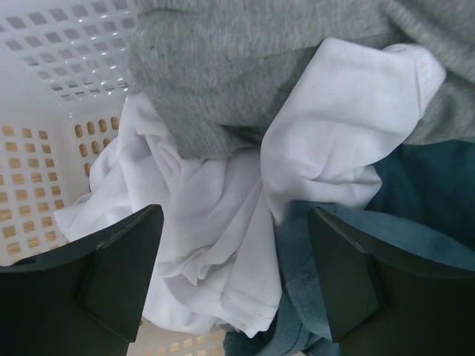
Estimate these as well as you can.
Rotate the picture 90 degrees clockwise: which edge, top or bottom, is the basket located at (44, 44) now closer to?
top
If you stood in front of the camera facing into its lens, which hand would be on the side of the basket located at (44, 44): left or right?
right
